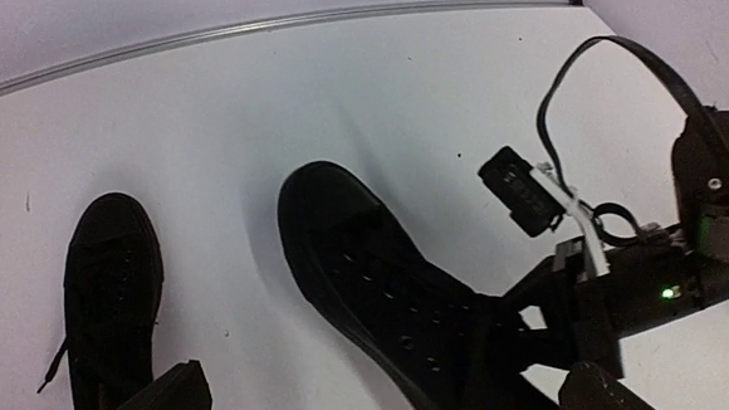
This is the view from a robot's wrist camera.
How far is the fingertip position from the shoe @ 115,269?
0.28 m.
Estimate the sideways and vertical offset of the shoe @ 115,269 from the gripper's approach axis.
Left: 0.21 m; down: 0.10 m.
